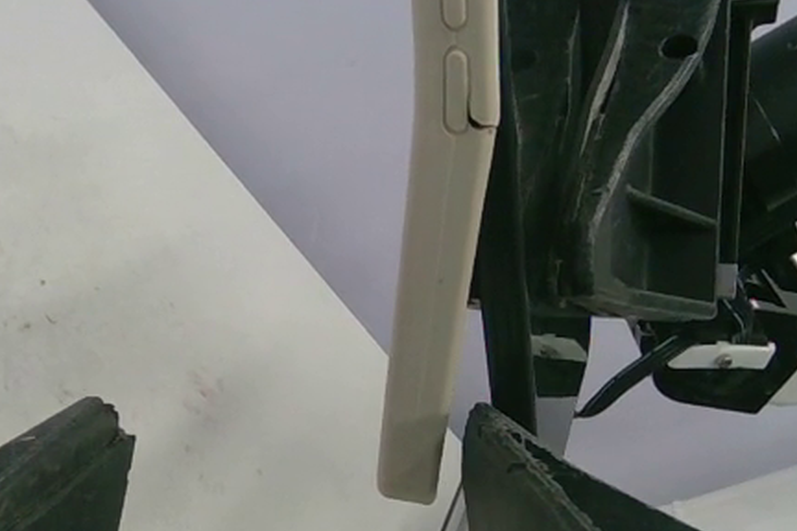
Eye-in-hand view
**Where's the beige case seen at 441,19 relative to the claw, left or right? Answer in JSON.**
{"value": "right"}

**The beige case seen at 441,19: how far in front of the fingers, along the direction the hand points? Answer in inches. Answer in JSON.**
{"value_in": 0.8}

